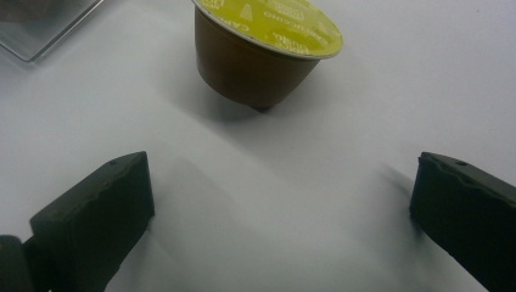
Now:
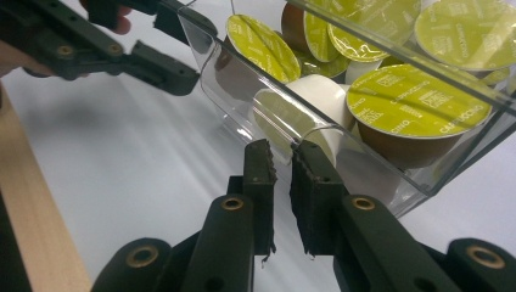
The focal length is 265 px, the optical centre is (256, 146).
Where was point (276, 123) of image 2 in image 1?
out of view
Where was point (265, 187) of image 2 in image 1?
moved
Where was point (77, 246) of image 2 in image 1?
out of view
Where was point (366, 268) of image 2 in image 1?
on the gripper
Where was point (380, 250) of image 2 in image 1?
on the gripper
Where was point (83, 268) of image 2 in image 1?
out of view
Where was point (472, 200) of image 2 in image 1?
out of view
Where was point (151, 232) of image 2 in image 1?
out of view
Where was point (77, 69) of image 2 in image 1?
moved
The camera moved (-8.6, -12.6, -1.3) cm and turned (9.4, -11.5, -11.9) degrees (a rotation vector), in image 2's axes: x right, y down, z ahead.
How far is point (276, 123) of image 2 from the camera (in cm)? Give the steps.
In image 1: out of view, so can't triangulate
Estimated depth ~ 12.6 cm
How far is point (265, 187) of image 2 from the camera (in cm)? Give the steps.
In image 1: it moved, so can't triangulate
Estimated depth ~ 7.7 cm
